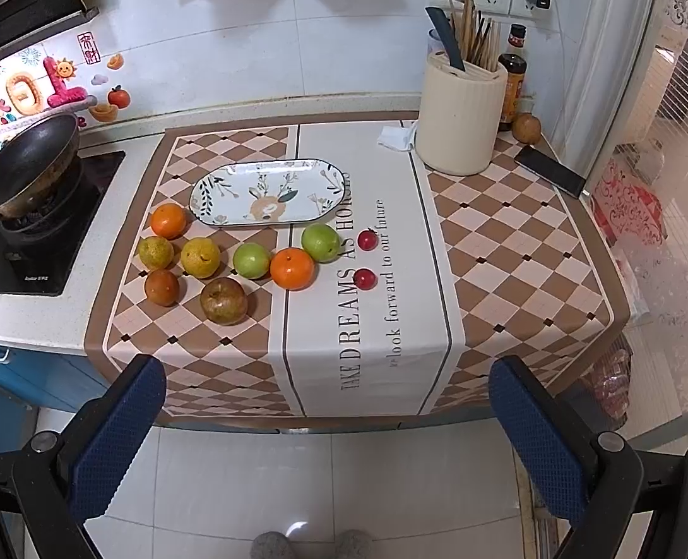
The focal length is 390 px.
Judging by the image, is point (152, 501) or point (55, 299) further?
point (152, 501)

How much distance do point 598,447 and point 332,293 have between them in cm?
51.1

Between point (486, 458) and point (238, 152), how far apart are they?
1.17 m

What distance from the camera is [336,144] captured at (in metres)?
0.76

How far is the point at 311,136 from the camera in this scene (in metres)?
0.79

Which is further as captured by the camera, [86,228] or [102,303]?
[86,228]

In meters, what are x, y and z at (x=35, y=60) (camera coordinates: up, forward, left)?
(0.506, 0.596, 0.739)

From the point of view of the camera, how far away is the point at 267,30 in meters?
0.66

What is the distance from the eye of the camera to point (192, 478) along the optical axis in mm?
1098

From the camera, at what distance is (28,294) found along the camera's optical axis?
57.4 cm

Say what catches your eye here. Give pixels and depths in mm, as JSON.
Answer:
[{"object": "tablecloth", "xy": [361, 323], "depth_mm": 547}, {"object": "brown pear", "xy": [223, 300], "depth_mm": 515}, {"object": "oval floral plate", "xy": [269, 193], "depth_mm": 683}]

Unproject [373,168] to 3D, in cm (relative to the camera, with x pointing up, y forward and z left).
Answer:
(21.1, 72.3, -5.8)

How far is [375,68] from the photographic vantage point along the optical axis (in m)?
0.75

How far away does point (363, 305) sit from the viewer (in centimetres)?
56.2

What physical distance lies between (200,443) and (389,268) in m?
0.98

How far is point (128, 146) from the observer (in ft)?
2.65

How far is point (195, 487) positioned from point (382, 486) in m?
0.60

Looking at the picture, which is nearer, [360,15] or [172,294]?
[172,294]
